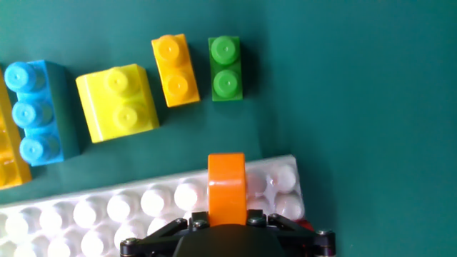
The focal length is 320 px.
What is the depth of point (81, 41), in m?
0.33
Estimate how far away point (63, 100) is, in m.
0.32
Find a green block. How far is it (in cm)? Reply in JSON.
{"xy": [224, 45], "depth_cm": 30.3}
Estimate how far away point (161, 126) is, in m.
0.34
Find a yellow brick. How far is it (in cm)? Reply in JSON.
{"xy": [113, 88], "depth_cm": 28.2}
